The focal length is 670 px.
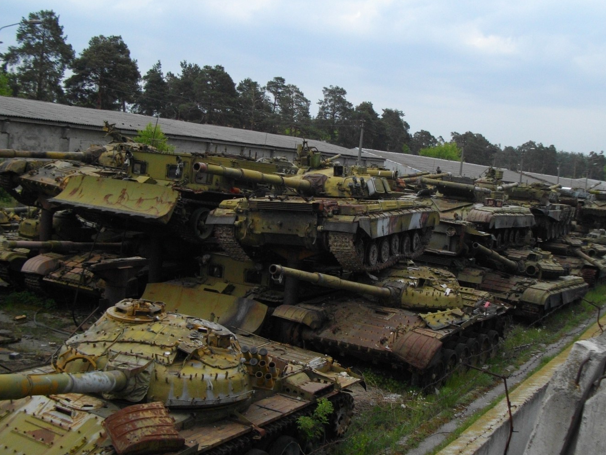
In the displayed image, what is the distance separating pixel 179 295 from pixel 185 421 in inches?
236

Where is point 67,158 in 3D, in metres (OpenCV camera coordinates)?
(-5.74, -1.67, 16.28)

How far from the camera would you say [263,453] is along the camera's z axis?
22.1 ft

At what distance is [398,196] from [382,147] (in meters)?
54.1

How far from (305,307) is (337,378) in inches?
111

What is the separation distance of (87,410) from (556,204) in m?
18.7

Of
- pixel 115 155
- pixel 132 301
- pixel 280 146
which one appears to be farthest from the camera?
pixel 280 146

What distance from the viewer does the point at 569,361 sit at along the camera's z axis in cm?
415

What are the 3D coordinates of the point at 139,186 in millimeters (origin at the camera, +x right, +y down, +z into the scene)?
(-3215, -803, 13123)

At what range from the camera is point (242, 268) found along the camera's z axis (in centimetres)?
1251

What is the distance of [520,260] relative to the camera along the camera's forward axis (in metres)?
16.8

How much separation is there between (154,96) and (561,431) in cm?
5085

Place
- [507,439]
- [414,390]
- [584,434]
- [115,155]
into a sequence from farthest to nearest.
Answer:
[115,155] → [414,390] → [507,439] → [584,434]

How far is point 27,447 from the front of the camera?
5715 millimetres

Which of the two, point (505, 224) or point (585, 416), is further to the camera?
point (505, 224)

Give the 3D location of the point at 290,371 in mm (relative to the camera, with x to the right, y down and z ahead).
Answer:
(-158, 1736, 8058)

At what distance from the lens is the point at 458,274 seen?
1530 centimetres

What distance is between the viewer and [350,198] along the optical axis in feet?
40.4

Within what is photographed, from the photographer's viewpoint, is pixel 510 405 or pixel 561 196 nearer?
pixel 510 405

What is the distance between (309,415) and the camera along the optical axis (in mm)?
7600

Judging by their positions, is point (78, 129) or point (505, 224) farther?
point (78, 129)

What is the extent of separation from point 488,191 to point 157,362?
47.1 feet

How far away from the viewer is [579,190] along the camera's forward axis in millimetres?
31717
